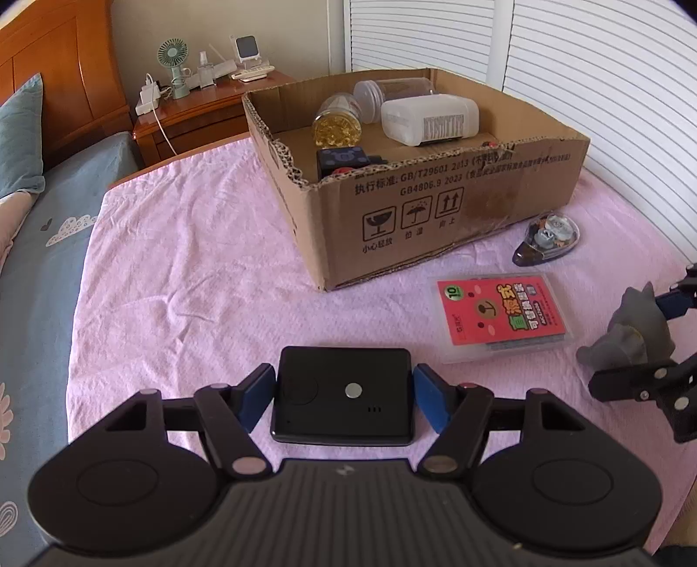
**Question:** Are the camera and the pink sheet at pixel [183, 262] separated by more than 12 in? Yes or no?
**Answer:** no

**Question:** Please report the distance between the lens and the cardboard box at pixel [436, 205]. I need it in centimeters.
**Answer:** 17.8 cm

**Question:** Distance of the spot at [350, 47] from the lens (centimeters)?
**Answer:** 100.5 cm

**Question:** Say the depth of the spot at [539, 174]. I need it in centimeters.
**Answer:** 19.6 cm

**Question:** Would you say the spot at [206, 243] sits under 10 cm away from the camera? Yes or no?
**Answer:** no

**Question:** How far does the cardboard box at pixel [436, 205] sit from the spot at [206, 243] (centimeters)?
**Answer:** 17.1 cm

